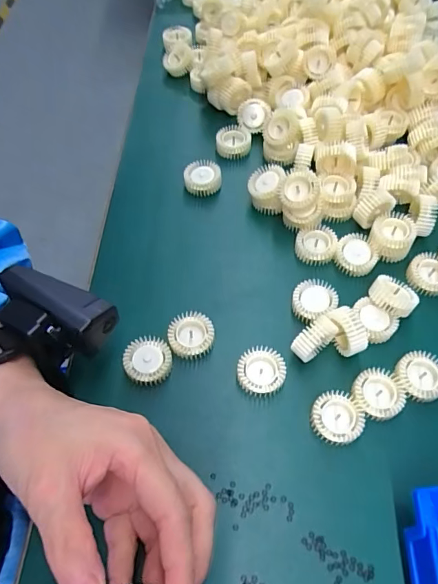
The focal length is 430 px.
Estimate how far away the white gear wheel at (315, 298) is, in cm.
31.0
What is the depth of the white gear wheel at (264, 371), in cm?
28.7
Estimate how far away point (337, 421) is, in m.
0.265
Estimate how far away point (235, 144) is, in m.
0.385
